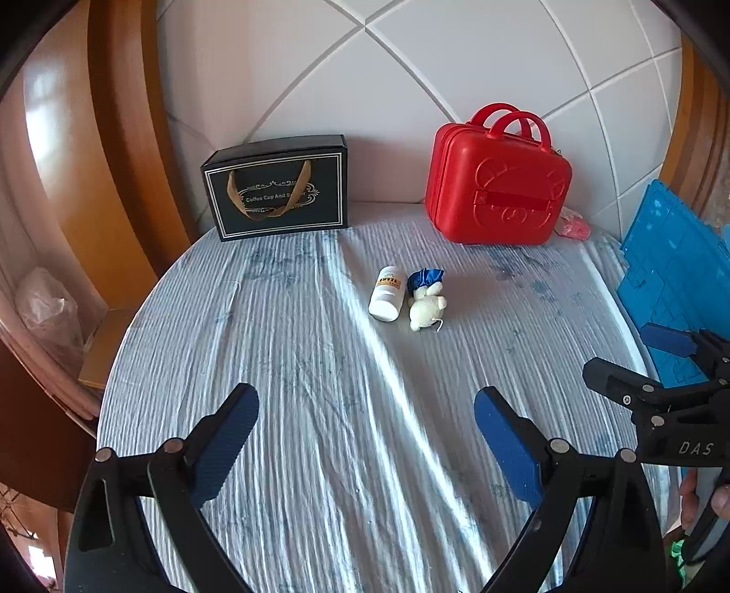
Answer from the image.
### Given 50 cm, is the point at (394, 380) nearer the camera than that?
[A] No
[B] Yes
B

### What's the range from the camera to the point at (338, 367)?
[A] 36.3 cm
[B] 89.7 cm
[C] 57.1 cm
A

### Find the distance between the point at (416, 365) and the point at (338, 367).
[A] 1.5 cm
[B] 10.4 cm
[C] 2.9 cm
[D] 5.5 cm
B

